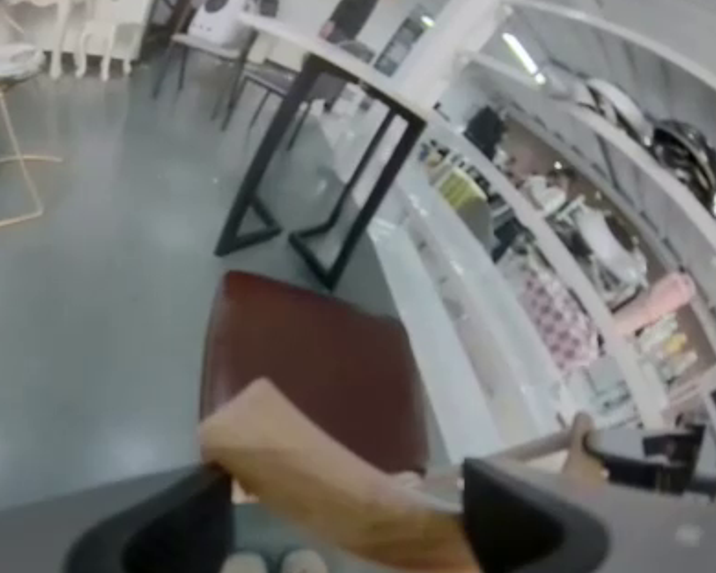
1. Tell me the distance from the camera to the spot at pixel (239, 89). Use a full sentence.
The distance between the camera and the spot at pixel (239, 89) comes out to 144 centimetres.
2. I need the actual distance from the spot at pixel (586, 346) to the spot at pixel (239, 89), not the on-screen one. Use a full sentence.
The actual distance between the spot at pixel (586, 346) and the spot at pixel (239, 89) is close to 280 centimetres.
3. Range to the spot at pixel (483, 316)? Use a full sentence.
The spot at pixel (483, 316) is at a depth of 102 centimetres.
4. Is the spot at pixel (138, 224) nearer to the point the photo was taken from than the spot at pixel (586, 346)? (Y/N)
Y
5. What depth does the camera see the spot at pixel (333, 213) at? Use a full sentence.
The estimated depth of the spot at pixel (333, 213) from the camera is 135 centimetres.
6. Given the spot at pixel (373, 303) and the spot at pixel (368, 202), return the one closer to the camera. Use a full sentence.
Weighing the spot at pixel (373, 303) against the spot at pixel (368, 202) for camera distance, the nearer is the spot at pixel (368, 202).
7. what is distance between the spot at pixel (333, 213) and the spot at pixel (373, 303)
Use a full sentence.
The spot at pixel (333, 213) and the spot at pixel (373, 303) sit about 49 centimetres from each other.
